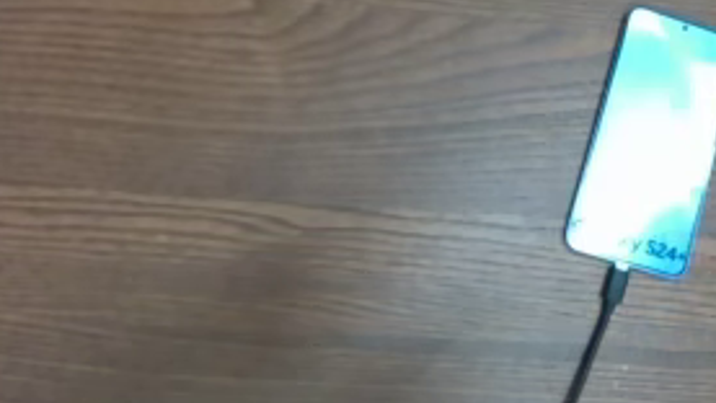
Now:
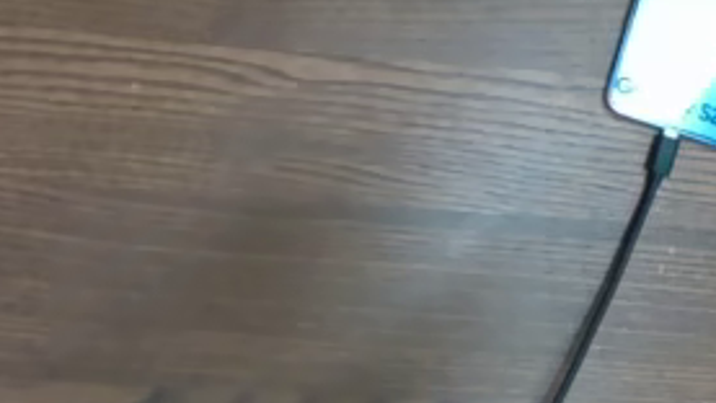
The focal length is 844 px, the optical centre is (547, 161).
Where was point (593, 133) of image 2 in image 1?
[555, 267]
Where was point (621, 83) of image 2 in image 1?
[577, 224]
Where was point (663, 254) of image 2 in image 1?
[617, 371]
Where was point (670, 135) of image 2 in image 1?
[621, 268]
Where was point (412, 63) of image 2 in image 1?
[398, 210]
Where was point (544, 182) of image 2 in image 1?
[512, 310]
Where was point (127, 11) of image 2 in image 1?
[156, 172]
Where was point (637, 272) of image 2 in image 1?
[595, 388]
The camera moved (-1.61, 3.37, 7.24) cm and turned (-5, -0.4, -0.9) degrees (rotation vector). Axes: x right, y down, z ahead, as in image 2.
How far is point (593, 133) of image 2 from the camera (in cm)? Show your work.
Match in image 1: (555, 267)
Lens distortion: small
With the camera's turn undone = (555, 267) rotated by (5, 0.4, 0.9) degrees = (560, 193)
Disparity in y = 193 − 133 = 60 px
Pixels from centre = 193 − 161 = 32 px
Depth = (focal length × move down − pixels from centre × move ahead) / disparity = (844 × 3.37 − 32 × 7.24) / 60 = (2844.28 − 231.68) / 60 = 2612.6 / 60 = 43.5 cm
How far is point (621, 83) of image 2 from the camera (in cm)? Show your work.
Match in image 1: (577, 224)
Lens distortion: small
With the camera's turn undone = (577, 224) rotated by (5, 0.4, 0.9) degrees = (582, 151)
Disparity in y = 151 − 83 = 68 px
Pixels from centre = 151 − 161 = -10 px
Depth = (focal length × move down − pixels from centre × move ahead) / disparity = (844 × 3.37 − (-10) × 7.24) / 68 = (2844.28 − (-72.4)) / 68 = 2916.68 / 68 = 42.9 cm
